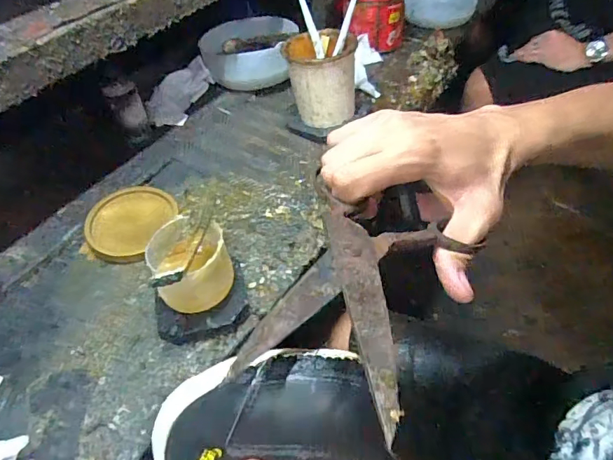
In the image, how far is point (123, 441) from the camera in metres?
0.384

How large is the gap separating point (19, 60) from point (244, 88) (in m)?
0.346

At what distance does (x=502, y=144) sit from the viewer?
1.027 ft

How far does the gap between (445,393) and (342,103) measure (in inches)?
14.23

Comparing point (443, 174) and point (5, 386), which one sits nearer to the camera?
point (443, 174)

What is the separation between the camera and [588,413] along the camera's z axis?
1.538ft

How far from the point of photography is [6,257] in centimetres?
50.3

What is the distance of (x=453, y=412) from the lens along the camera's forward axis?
0.523 m

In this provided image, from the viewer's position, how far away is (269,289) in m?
0.471

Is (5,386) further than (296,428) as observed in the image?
Yes

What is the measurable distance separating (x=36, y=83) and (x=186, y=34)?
33.6 centimetres

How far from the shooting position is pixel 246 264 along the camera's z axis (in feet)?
1.610

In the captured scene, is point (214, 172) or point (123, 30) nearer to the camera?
point (123, 30)

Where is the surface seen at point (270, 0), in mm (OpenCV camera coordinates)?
(-54, -351, 674)

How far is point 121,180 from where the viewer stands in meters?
0.570

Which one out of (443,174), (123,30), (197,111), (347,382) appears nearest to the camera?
(347,382)

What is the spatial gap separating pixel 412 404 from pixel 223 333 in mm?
232

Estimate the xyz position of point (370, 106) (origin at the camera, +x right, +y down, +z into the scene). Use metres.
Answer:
(0.093, -0.179, 0.649)

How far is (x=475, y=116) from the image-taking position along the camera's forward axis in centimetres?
32.3

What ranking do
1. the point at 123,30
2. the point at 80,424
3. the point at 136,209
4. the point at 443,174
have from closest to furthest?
the point at 443,174, the point at 80,424, the point at 123,30, the point at 136,209

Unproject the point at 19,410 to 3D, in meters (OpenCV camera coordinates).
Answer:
(-0.230, 0.142, 0.408)

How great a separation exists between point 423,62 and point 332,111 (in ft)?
0.682

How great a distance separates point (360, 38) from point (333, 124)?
23.8 cm
